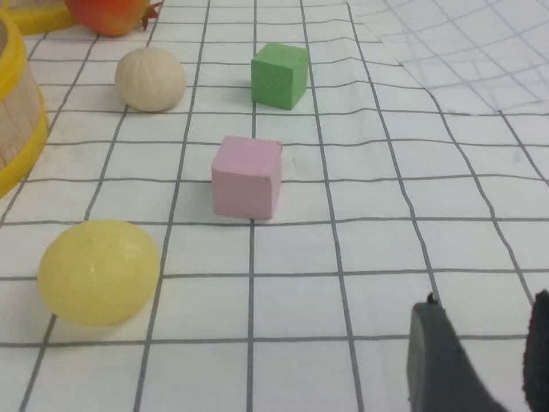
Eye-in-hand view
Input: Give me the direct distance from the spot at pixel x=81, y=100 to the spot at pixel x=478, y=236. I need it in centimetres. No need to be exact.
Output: About 30 cm, straight-line.
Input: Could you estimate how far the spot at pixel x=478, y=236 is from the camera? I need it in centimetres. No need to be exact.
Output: 30 cm, roughly.
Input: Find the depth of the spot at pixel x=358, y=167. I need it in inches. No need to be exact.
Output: The camera is 14 in from the spot at pixel x=358, y=167.
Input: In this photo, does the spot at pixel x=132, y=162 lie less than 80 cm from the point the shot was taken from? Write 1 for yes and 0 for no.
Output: 1
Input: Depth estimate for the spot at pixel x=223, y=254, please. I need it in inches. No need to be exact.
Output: Its depth is about 11 in.
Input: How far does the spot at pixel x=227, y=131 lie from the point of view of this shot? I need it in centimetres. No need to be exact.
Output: Approximately 38 cm.
